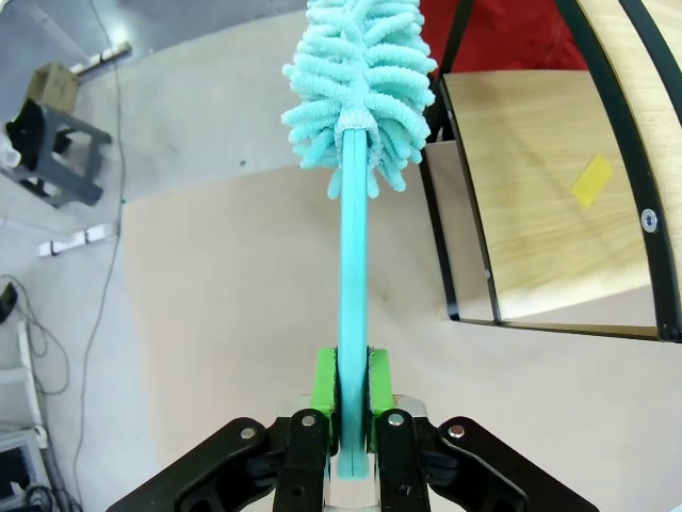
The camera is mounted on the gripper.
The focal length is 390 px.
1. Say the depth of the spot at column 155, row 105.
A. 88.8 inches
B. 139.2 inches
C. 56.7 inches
C
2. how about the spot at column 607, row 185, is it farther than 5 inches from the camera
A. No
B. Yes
B
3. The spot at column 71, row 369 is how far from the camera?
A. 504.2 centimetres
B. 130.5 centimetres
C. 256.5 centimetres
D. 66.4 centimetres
B
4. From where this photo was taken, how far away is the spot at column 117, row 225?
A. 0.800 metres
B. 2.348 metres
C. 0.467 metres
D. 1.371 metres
D
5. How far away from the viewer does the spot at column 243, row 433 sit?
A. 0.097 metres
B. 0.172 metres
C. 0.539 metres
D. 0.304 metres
A
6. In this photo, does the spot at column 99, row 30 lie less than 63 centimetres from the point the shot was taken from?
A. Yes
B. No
B
